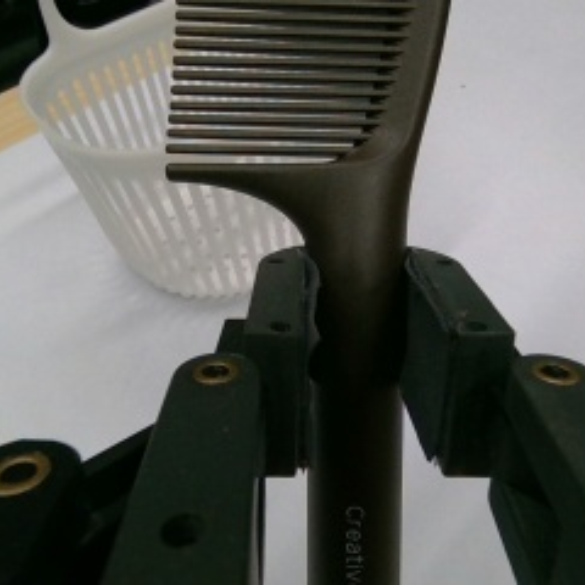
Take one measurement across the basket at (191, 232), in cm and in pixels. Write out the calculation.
Real span: about 12.0 cm
Edges: (87, 31), (230, 294)
Span in the image = sqrt((230 - 87)^2 + (294 - 31)^2) = 299 px
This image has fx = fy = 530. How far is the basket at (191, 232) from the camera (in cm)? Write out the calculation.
Distance from the camera = focal length * real span / span in the image = 530 * 12.0 / 299 = 21.3 cm
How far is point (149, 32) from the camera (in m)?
0.223
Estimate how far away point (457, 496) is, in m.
0.190
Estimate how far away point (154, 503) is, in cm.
5.1
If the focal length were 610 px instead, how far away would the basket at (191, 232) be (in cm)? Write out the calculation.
Distance from the camera = focal length * real span / span in the image = 610 * 12.0 / 299 = 24.5 cm
